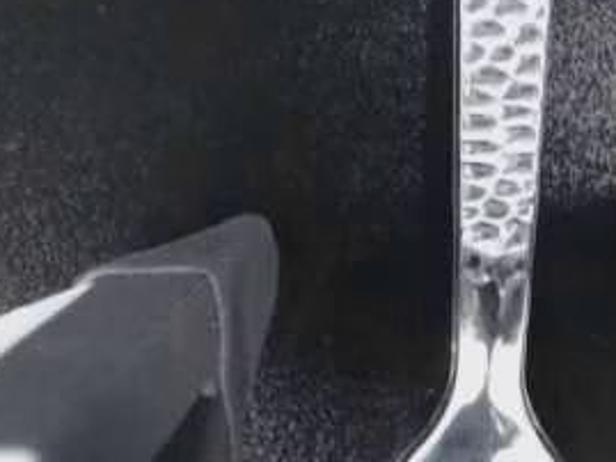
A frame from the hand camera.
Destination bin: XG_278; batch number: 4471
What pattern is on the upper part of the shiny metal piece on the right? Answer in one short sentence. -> It has a hammered-looking pattern of small dimples.
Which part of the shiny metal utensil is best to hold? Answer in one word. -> Handle
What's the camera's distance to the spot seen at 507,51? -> 6.1 inches.
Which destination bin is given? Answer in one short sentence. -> The destination bin is XG_278.
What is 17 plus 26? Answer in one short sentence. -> 17 plus 26 is 43.
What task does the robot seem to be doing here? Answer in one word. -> Grasping
